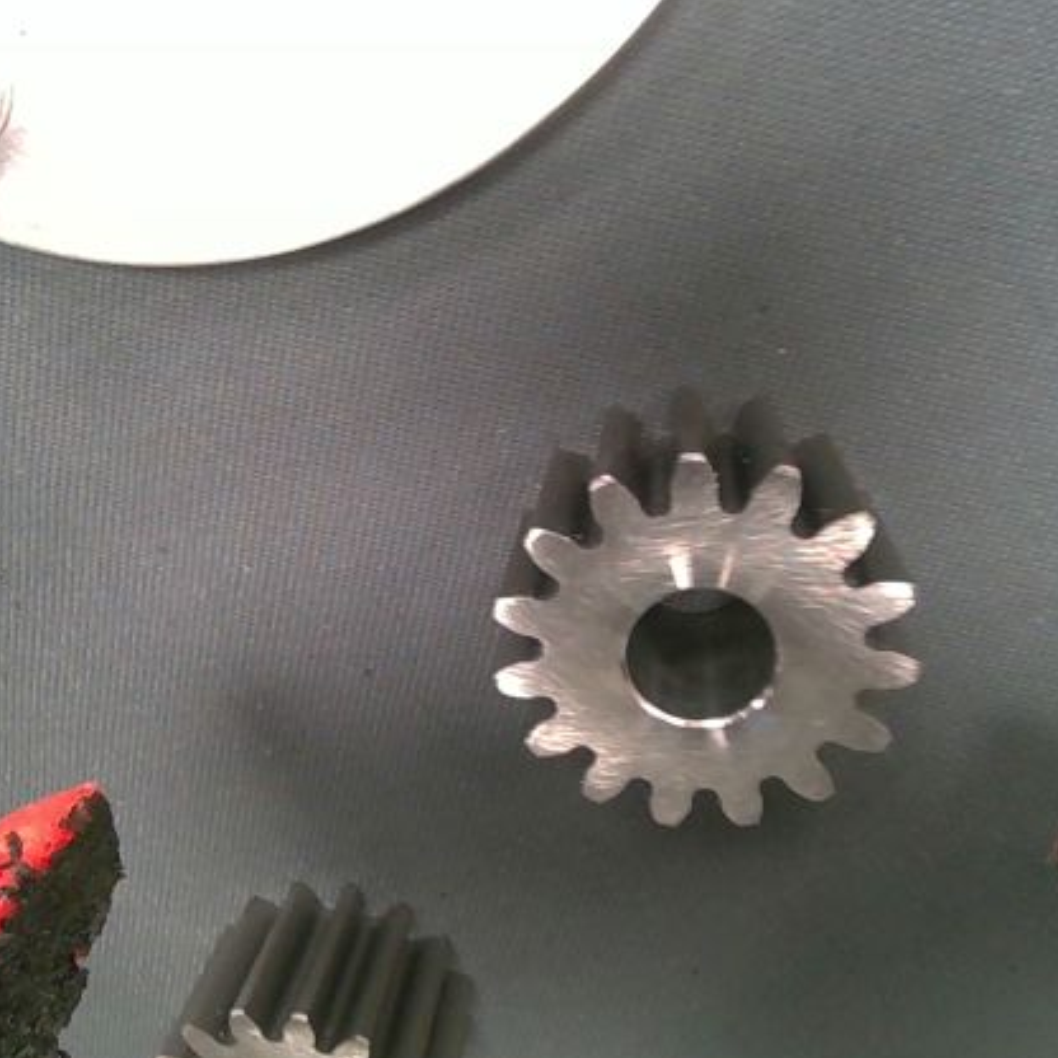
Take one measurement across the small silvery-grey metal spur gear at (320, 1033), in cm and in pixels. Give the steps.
True size ≈ 4.2 cm
Edge pixels: (177, 1027), (464, 1041)
Size in pixels = √((464 - 177)² + (1041 - 1027)²) = 287 px
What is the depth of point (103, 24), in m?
0.10
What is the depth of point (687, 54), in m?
0.10
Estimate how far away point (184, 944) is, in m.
0.16
